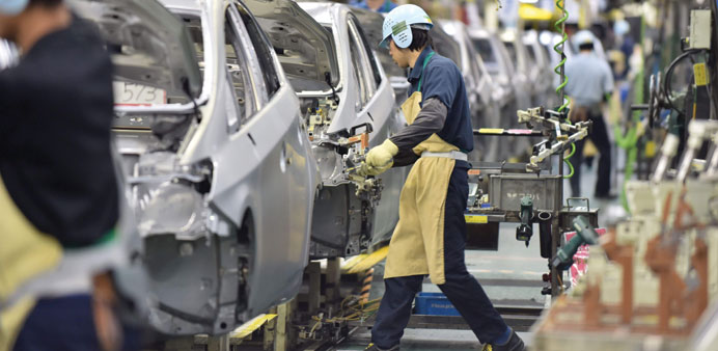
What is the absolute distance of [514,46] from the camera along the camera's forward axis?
4078 centimetres

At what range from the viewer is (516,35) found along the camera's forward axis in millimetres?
41685

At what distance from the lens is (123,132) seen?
1223 centimetres

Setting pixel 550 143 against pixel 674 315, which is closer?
pixel 674 315

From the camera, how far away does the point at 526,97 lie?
36.6 meters

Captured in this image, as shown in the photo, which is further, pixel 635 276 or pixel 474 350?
pixel 474 350

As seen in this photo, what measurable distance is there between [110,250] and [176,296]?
4397 millimetres

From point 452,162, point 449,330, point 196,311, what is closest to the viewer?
point 196,311

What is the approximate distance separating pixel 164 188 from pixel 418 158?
3518mm

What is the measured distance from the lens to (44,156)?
6.31 metres

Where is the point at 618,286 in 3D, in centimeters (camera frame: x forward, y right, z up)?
(767, 79, -33)

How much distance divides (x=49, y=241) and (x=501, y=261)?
15580 mm

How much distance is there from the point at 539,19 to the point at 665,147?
54.6 metres

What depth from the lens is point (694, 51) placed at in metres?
16.8

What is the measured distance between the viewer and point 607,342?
674 cm

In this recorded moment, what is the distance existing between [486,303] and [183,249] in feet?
9.55

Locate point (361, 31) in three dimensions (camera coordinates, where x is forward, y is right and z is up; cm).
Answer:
(1831, 2, 104)

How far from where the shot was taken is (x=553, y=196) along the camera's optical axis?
1451 cm

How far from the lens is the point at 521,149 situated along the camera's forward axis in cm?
3354

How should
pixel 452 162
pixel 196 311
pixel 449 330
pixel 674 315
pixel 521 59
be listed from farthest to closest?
pixel 521 59 > pixel 449 330 > pixel 452 162 > pixel 196 311 > pixel 674 315

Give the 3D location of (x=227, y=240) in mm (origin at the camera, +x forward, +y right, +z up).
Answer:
(11074, -574, -283)

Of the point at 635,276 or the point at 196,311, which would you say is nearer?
the point at 635,276

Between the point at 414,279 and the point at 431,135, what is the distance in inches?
30.8
